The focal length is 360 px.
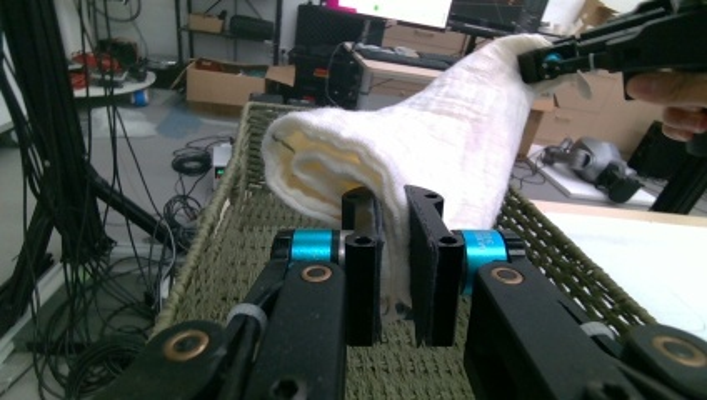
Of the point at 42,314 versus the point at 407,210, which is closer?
the point at 407,210

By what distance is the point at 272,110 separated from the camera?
1.377ft

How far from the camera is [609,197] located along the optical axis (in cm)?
229.7

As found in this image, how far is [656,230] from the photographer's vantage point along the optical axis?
580 millimetres

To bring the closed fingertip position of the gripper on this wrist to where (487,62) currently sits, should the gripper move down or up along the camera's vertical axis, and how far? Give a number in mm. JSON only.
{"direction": "up", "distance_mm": 108}

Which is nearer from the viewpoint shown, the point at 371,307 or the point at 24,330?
the point at 371,307

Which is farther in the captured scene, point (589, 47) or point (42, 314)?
point (42, 314)

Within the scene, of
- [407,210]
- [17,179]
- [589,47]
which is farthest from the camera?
[17,179]

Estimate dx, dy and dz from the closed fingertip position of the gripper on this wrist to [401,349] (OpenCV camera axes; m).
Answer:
(0.029, 0.116, 0.181)

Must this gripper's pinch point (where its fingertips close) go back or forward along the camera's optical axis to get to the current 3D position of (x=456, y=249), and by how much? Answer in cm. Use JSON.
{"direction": "back", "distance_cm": 3.6}

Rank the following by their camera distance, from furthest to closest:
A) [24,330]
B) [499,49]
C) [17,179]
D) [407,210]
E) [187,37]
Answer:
[187,37], [17,179], [24,330], [499,49], [407,210]

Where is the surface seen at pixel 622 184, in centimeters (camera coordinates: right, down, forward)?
(169.5, -9.1, 224.5)

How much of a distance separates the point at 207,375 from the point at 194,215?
1.559 metres

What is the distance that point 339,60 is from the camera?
2.595m

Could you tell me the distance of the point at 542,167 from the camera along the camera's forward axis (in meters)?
2.576

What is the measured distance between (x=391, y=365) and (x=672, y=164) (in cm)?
344.7

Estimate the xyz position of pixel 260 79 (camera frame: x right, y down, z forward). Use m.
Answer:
(-0.607, -0.794, 2.392)

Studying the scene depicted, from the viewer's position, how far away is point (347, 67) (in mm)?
2580

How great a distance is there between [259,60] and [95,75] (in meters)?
1.154

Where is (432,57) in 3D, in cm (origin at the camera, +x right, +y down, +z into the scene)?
(40.8, -71.9, 183.4)

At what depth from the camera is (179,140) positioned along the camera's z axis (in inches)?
82.17

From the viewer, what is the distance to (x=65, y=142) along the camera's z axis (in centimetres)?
99.6

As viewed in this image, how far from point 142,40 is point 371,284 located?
3.321m

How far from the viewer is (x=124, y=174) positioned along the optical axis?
1.697 metres

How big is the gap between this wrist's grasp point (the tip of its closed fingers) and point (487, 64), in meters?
0.206

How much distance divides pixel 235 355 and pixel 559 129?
334.4 centimetres

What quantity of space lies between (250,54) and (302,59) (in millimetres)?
526
